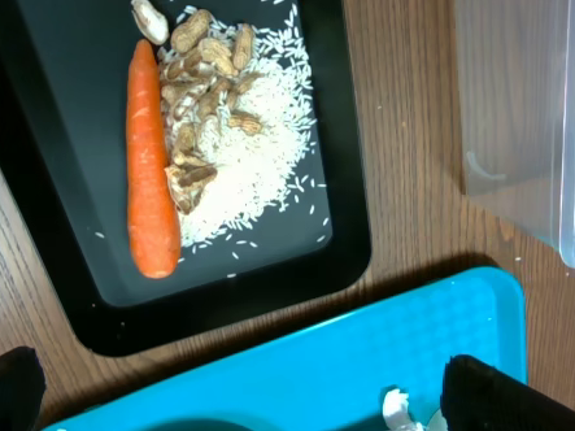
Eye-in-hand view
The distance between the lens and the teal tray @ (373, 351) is 35.4 cm.
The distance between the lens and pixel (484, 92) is 27.0 cm.
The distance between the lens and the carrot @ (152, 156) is 22.8 cm.
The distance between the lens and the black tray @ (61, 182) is 23.9 cm.
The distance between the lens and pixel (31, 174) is 22.4 cm.
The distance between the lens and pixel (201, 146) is 23.6 cm.
